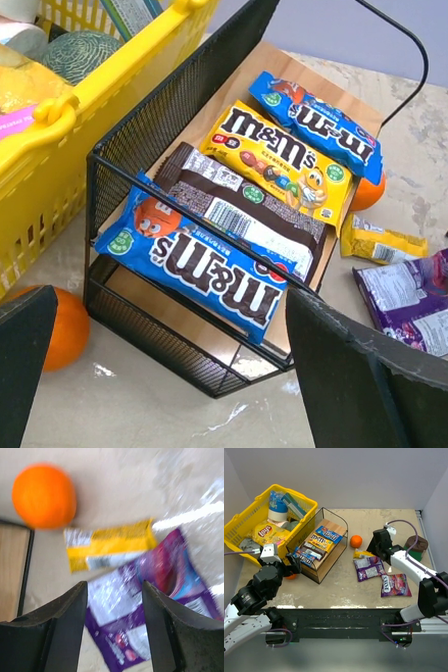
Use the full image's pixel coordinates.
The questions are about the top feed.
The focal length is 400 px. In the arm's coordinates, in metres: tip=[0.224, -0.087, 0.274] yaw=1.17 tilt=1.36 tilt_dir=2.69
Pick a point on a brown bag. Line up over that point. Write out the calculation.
Brown bag: at (246, 214)
Going straight down, the gripper lands at: (108, 393)
Offset right in the image: about 0.071 m
Offset up in the image: about 0.097 m
Image right, in the arm's axes = (cos(yaw), sin(yaw)) = (cos(1.17), sin(1.17)) = (0.390, 0.921)
Image up, in the arm's axes = (-sin(yaw), cos(yaw)) = (-0.921, 0.390)
Move = offset right * image right + offset up * image up = 0.071 * (0.390, 0.921) + 0.097 * (-0.921, 0.390) = (-0.062, 0.103) m
New position = tip + move = (0.224, -0.087) + (-0.062, 0.103) = (0.162, 0.016) m
Distance to move = sqrt((-0.062)^2 + 0.103^2) = 0.120 m
Lined up before the move (within 0.02 m)? 0.120 >= 0.02, so no
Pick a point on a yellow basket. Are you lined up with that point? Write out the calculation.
Yellow basket: at (52, 118)
Going straight down, the gripper lands at: (108, 393)
Offset right in the image: about -0.058 m
Offset up in the image: about 0.097 m
Image right, in the arm's axes = (cos(yaw), sin(yaw)) = (cos(1.17), sin(1.17)) = (0.390, 0.921)
Image up, in the arm's axes = (-sin(yaw), cos(yaw)) = (-0.921, 0.390)
Move = offset right * image right + offset up * image up = -0.058 * (0.390, 0.921) + 0.097 * (-0.921, 0.390) = (-0.112, -0.016) m
New position = tip + move = (0.224, -0.087) + (-0.112, -0.016) = (0.112, -0.103) m
Distance to move = sqrt((-0.112)^2 + (-0.016)^2) = 0.113 m
Lined up (within 0.02 m)? 0.113 >= 0.02, so no
